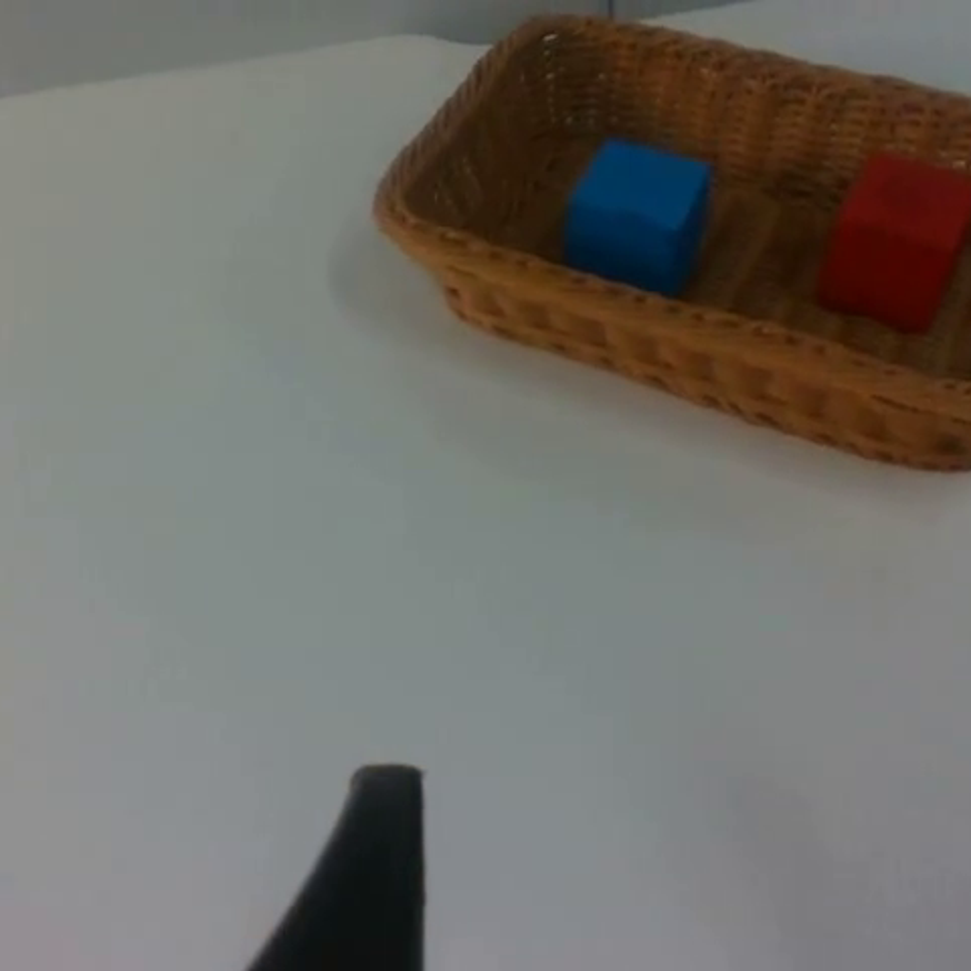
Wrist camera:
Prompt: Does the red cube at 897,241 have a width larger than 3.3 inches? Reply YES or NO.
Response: NO

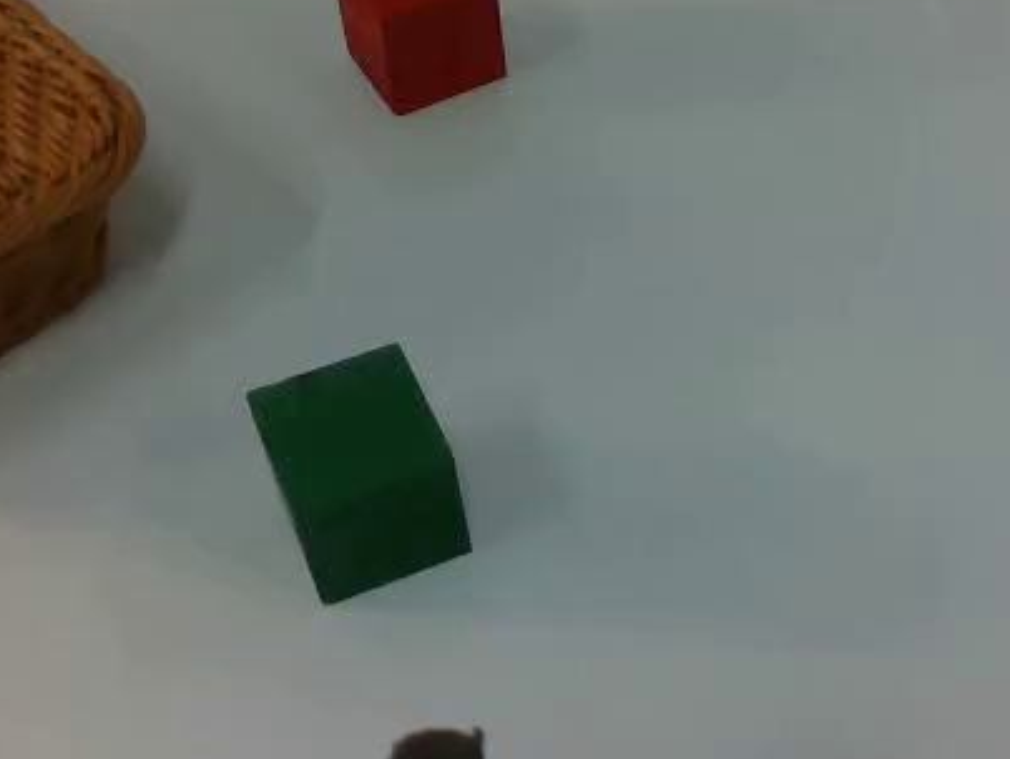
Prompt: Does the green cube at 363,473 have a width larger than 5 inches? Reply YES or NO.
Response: NO

